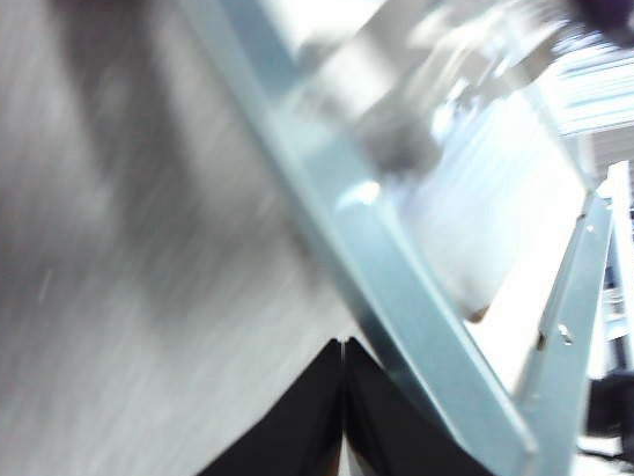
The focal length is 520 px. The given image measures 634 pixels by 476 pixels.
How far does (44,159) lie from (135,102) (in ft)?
0.116

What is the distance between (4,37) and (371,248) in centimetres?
10.6

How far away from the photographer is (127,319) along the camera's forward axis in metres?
0.154

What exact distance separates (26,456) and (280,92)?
110mm

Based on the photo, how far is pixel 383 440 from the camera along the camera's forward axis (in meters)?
0.077

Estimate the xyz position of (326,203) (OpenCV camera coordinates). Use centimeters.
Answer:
(0.3, -0.9, 14.0)

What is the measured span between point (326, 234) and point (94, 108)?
0.075 metres

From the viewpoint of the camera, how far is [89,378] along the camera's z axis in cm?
14.3

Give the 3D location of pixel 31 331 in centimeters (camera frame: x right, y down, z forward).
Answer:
(-6.9, 2.3, 13.2)

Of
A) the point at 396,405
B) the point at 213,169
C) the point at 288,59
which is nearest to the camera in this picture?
the point at 396,405

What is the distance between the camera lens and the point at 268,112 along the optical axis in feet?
0.458

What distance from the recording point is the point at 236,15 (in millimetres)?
145

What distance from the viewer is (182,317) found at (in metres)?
0.169

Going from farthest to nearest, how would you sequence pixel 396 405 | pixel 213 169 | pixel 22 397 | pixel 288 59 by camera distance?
1. pixel 213 169
2. pixel 288 59
3. pixel 22 397
4. pixel 396 405

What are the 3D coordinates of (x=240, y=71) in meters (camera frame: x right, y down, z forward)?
(-0.020, -0.044, 0.140)

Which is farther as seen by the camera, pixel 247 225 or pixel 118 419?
pixel 247 225

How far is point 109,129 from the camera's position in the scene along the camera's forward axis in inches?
6.08

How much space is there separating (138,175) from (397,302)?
8.6 centimetres

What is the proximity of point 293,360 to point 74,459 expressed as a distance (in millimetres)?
92

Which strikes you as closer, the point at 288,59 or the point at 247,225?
the point at 288,59

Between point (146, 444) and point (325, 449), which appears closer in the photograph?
point (325, 449)

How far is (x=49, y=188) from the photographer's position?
0.138m

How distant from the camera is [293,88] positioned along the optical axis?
151mm
